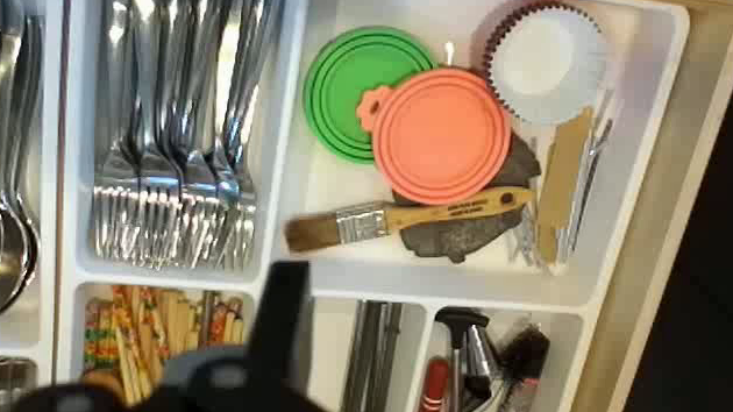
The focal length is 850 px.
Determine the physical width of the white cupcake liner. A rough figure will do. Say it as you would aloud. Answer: Seven centimetres
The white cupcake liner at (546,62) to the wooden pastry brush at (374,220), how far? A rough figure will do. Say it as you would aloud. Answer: Fifteen centimetres
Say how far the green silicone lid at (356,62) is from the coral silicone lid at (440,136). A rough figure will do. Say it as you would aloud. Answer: Seven centimetres
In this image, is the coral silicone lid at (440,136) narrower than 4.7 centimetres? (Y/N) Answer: N
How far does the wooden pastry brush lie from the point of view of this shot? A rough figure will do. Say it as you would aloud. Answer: Fifty-eight centimetres
